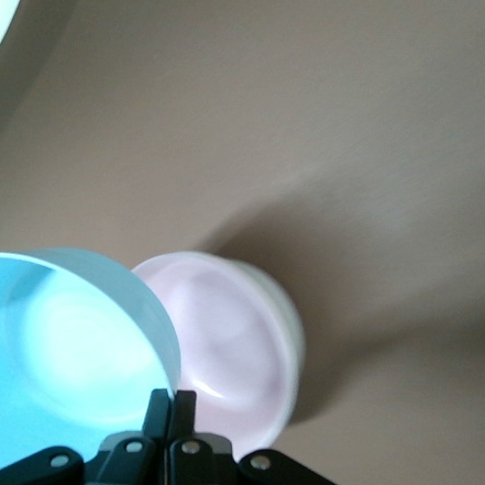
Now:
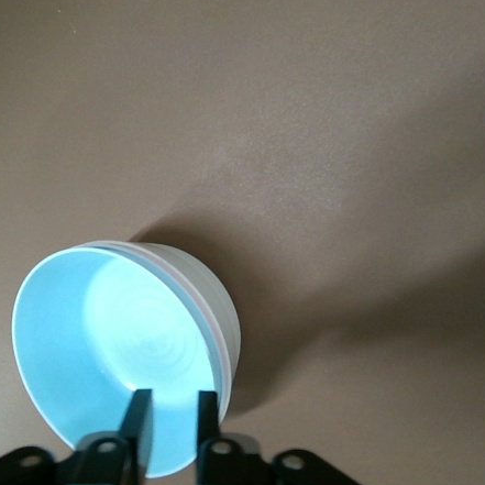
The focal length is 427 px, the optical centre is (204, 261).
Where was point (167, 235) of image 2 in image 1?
[240, 251]
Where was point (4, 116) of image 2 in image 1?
[101, 141]
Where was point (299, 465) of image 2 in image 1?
on the gripper
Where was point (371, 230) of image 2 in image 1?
[434, 254]
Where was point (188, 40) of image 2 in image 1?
[270, 80]
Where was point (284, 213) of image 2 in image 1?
[350, 236]
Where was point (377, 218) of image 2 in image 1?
[440, 243]
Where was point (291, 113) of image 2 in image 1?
[362, 146]
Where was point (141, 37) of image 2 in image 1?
[228, 77]
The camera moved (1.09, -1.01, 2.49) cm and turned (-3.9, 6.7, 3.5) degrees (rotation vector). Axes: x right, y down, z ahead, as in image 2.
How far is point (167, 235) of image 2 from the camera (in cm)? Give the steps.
Match in image 1: (240, 251)
Lens distortion: small
Corrected for the turn = (240, 251) rotated by (3.9, -6.7, -3.5) degrees = (188, 221)
Shift in x = 188 - 167 = 21 px
Pixels from centre = 188 - 204 = -16 px
Depth = (focal length * move right - pixels from centre * move ahead) / shift = (427 * 1.09 - (-16) * 2.49) / 21 = (465.43 - (-39.84)) / 21 = 505.27 / 21 = 24.1 cm
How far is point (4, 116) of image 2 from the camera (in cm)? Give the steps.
Match in image 1: (101, 141)
Lens distortion: small
Corrected for the turn = (101, 141) rotated by (3.9, -6.7, -3.5) degrees = (35, 112)
Shift in x = 35 - 4 = 31 px
Pixels from centre = 35 - 204 = -169 px
Depth = (focal length * move right - pixels from centre * move ahead) / shift = (427 * 1.09 - (-169) * 2.49) / 31 = (465.43 - (-420.81)) / 31 = 886.24 / 31 = 28.6 cm
